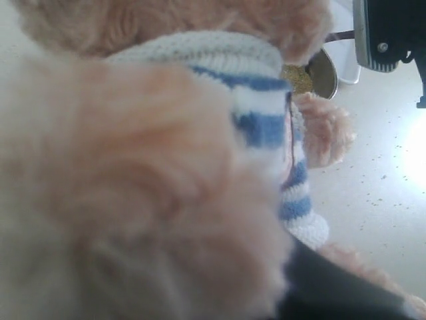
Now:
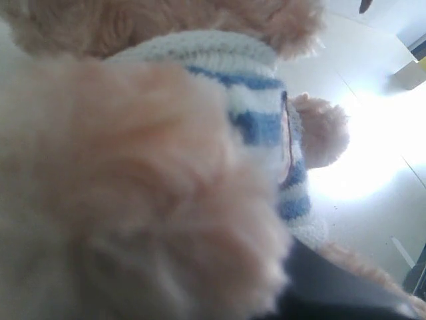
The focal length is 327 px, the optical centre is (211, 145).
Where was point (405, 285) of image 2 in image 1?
out of view
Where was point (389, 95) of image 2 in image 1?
out of view
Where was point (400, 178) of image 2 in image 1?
out of view
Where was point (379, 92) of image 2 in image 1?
out of view
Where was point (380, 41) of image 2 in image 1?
out of view
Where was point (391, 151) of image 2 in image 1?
out of view
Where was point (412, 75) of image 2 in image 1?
out of view
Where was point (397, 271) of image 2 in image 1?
out of view
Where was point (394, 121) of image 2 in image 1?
out of view
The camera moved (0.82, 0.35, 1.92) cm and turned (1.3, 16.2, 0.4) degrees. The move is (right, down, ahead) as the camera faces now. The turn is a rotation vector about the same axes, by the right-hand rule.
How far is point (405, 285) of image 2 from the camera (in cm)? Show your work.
Match in image 1: out of view, so can't triangulate
Depth by eye ≈ 47.1 cm
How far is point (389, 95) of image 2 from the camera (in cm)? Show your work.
Match in image 1: out of view, so can't triangulate
Depth by eye ≈ 100.7 cm
